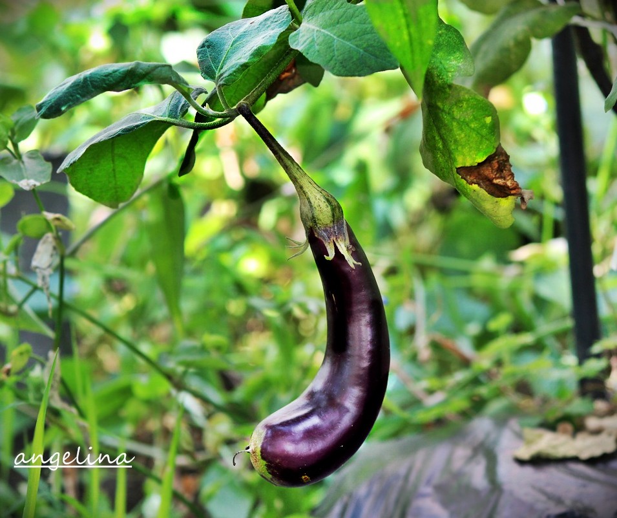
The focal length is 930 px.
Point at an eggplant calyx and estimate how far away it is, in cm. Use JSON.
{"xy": [309, 196], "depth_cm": 45.0}
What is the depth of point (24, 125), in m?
0.517
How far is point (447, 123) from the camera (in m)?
0.450
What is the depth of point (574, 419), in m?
0.727
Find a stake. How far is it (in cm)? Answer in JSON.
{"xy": [575, 202], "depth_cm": 70.8}
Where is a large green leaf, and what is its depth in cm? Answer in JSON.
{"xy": [464, 133], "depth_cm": 44.7}
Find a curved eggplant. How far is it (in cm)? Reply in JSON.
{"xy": [347, 348], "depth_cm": 45.9}
